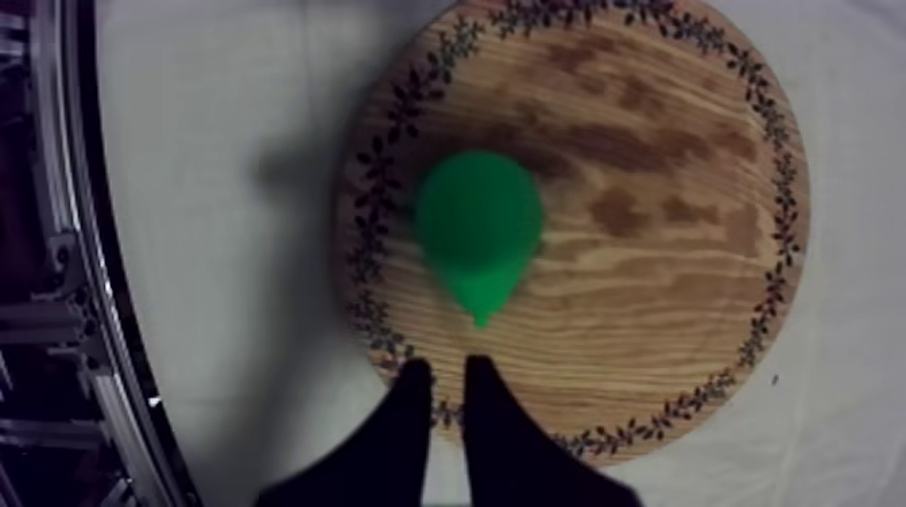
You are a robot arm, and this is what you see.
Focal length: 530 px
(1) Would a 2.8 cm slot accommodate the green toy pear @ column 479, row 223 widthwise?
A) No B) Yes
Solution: A
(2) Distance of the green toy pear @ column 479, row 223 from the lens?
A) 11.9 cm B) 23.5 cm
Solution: B
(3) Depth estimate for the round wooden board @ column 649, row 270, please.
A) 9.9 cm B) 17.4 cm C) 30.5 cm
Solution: C
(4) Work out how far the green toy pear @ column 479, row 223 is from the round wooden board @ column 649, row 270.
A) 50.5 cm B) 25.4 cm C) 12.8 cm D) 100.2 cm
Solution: C
